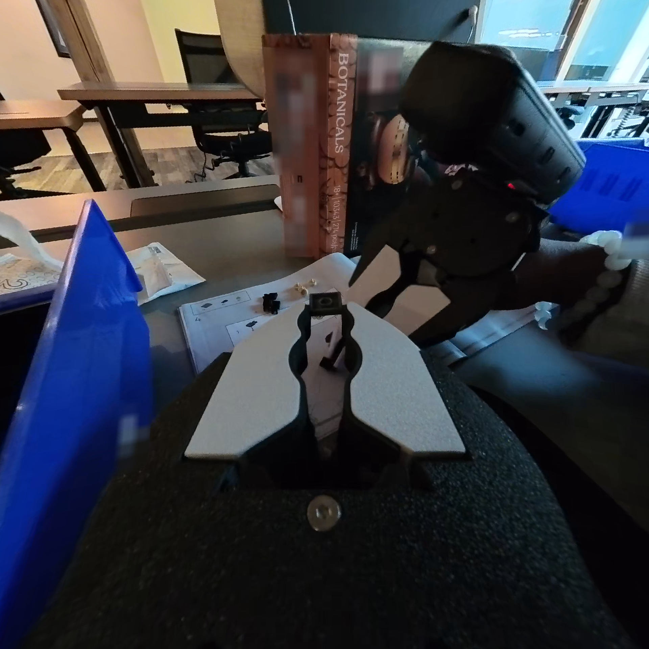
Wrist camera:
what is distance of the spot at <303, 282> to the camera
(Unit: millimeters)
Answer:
292 millimetres
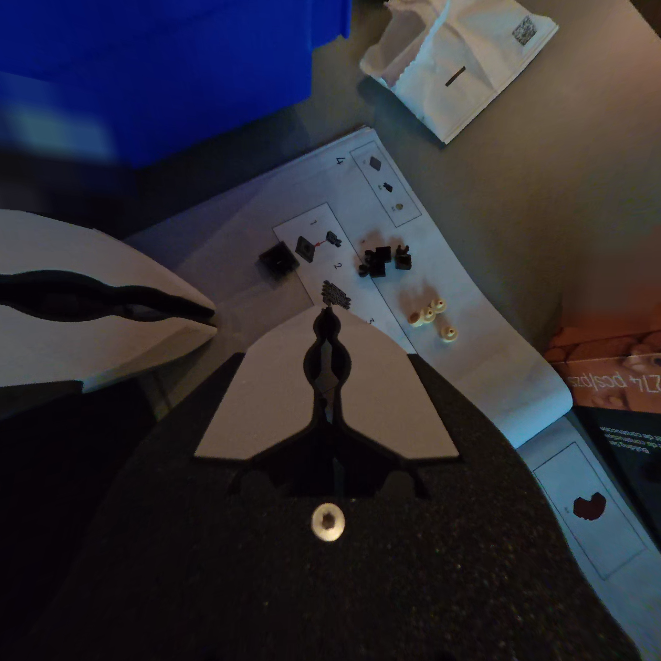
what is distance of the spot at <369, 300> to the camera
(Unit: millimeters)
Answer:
148 millimetres
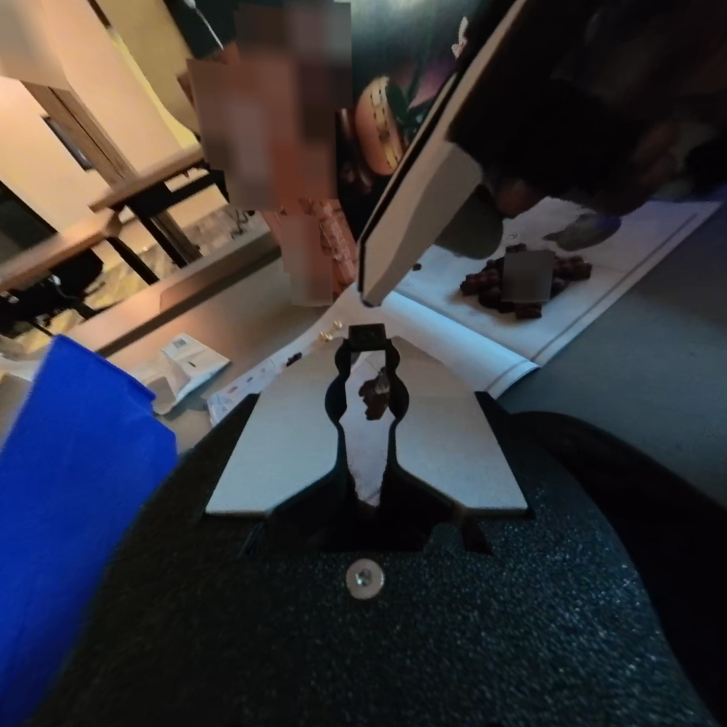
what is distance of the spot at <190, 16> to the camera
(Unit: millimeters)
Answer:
256 millimetres
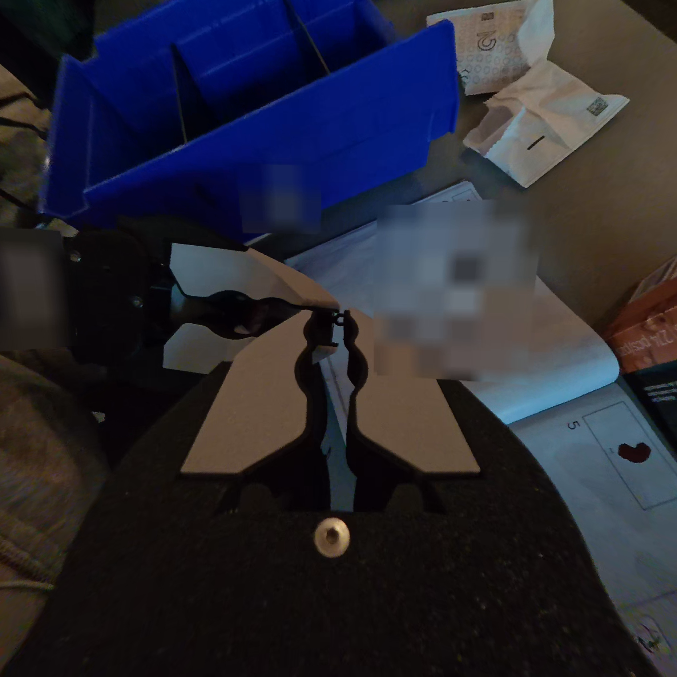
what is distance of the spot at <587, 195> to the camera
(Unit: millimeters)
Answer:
234 millimetres
